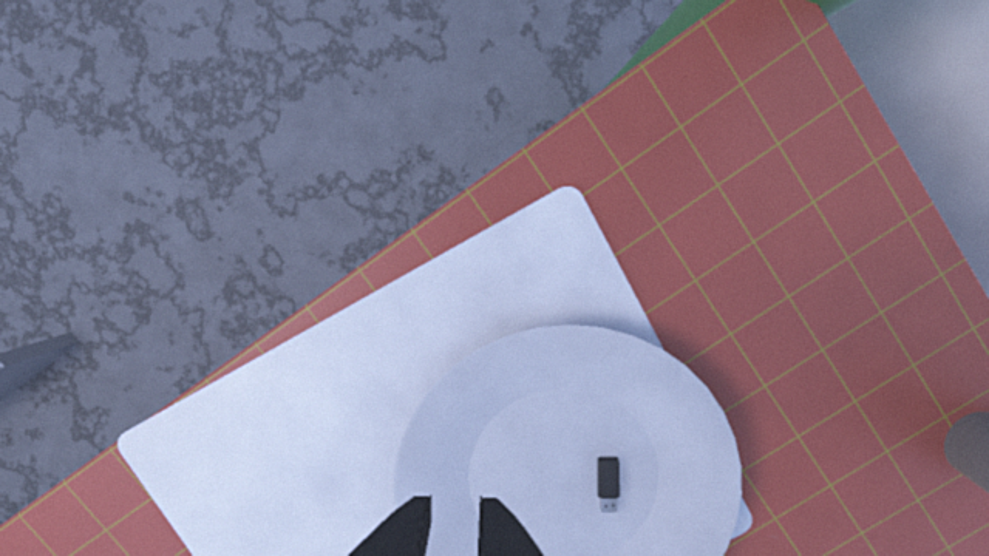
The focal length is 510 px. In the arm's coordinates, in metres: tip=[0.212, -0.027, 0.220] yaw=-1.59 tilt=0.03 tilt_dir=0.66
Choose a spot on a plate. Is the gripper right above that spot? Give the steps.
Plate: at (553, 439)
Going straight down, the gripper lands at: (478, 356)
Offset right in the picture ≈ 0.058 m
Offset up in the picture ≈ -0.069 m
Picture right, in the arm's axes = (cos(yaw), sin(yaw)) = (cos(-1.59), sin(-1.59)) = (-0.019, -1.000)
Picture up, in the arm's axes = (-sin(yaw), cos(yaw)) = (1.000, -0.019)
Move = offset right × picture right + offset up × picture up = 0.058 × (-0.019, -1.000) + (-0.069) × (1.000, -0.019) = (-0.070, -0.057) m
Target = tip + move = (0.212, -0.027) + (-0.070, -0.057) = (0.142, -0.084) m
Distance to move = √((-0.070)² + (-0.057)²) = 0.090 m
Lined up (within 0.02 m)? 0.090 ≥ 0.02, so no
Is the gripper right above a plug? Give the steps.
Plug: at (608, 482)
Going straight down, the gripper lands at: (478, 356)
Offset right in the picture ≈ 0.099 m
Offset up in the picture ≈ -0.098 m
Picture right, in the arm's axes = (cos(yaw), sin(yaw)) = (cos(-1.59), sin(-1.59)) = (-0.019, -1.000)
Picture up, in the arm's axes = (-sin(yaw), cos(yaw)) = (1.000, -0.019)
Move = offset right × picture right + offset up × picture up = 0.099 × (-0.019, -1.000) + (-0.098) × (1.000, -0.019) = (-0.100, -0.097) m
Target = tip + move = (0.212, -0.027) + (-0.100, -0.097) = (0.112, -0.124) m
Distance to move = √((-0.100)² + (-0.097)²) = 0.139 m
Lined up (within 0.02 m)? 0.139 ≥ 0.02, so no
